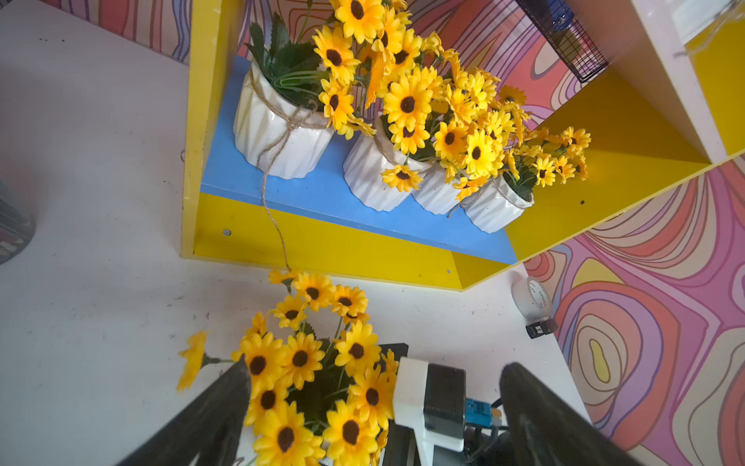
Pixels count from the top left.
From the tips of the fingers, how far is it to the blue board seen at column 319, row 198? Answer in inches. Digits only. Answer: 8.5
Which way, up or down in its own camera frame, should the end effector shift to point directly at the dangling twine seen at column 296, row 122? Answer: up
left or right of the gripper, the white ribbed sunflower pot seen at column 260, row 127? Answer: left
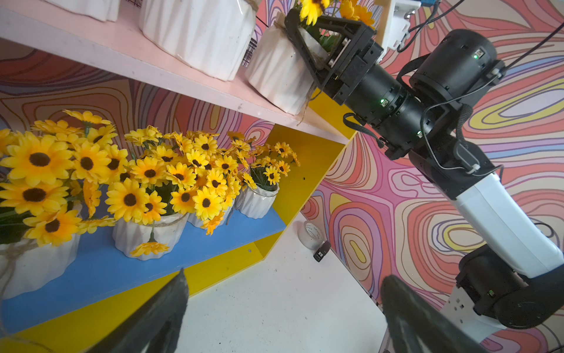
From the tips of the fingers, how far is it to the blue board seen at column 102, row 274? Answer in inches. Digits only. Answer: 11.2
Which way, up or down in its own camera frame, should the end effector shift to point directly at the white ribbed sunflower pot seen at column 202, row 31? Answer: up
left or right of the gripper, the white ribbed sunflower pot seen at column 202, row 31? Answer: left
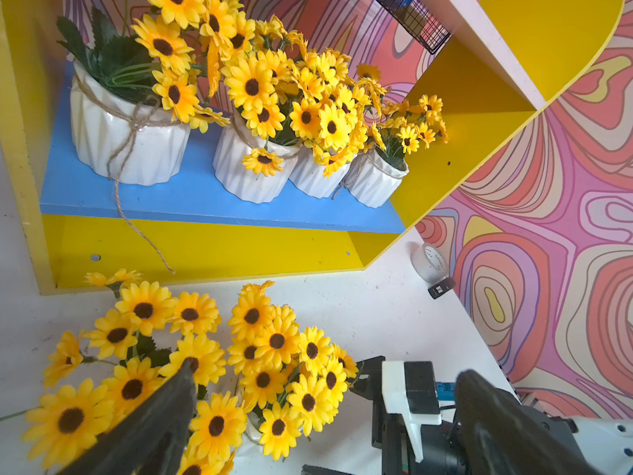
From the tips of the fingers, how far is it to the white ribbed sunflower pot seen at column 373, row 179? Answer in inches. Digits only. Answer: 14.9
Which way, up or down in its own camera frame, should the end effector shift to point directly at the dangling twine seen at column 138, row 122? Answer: up
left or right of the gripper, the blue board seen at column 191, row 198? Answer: left
